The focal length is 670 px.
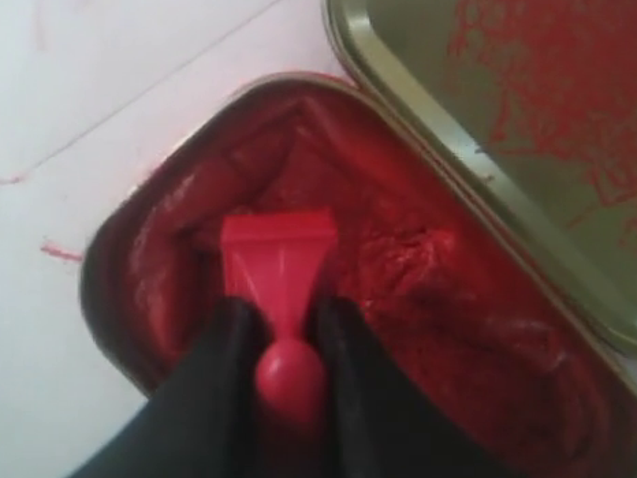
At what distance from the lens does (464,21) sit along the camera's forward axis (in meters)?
0.154

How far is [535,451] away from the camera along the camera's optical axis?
0.552ft

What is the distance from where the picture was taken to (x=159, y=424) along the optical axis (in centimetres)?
7.8

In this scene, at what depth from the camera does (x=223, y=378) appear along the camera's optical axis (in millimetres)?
89

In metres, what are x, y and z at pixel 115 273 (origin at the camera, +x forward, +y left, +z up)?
(0.159, 0.048, -0.008)

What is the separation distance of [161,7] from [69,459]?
0.118 m

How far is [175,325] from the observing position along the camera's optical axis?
160mm

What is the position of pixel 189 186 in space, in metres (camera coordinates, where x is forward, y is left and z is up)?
(0.154, 0.030, 0.012)

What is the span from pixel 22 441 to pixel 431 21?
0.147 meters

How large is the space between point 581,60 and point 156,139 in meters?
0.100

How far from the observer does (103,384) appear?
0.173 meters

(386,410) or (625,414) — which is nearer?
(386,410)

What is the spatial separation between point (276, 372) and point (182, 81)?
8.8cm

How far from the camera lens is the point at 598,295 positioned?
0.539 ft

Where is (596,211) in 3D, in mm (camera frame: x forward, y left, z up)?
(162, -65, 7)

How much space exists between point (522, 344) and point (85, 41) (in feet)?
0.409

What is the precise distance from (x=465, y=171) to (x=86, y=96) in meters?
0.092

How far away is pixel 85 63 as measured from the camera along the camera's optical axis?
0.514 feet

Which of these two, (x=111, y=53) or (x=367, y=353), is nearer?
(x=367, y=353)

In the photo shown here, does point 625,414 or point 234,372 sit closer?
point 234,372

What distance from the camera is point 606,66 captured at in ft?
0.510
